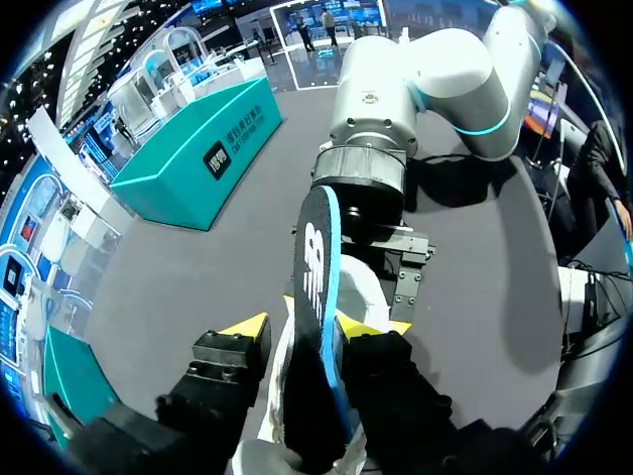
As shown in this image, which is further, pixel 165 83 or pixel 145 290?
pixel 165 83

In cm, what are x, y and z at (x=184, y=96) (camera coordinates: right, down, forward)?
(-330.7, -359.8, 375.4)

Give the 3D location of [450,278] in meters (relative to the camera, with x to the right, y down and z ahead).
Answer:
(0.162, 0.050, 0.219)

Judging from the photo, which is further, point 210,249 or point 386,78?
point 210,249

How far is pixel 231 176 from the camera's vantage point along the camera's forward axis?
377 millimetres

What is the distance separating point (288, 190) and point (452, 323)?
313 mm

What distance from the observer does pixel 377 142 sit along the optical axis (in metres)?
0.18

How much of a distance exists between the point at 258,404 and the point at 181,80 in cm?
618.2

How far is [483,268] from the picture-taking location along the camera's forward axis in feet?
0.69

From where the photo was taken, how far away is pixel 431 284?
222 millimetres

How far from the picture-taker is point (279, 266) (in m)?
0.28

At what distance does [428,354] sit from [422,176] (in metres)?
0.27

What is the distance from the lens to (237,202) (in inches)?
14.42

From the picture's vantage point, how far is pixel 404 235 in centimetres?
16.7

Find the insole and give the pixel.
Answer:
[315,268]

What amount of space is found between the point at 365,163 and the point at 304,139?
361 millimetres

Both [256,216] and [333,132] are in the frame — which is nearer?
[333,132]

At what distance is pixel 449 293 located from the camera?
21.0 cm
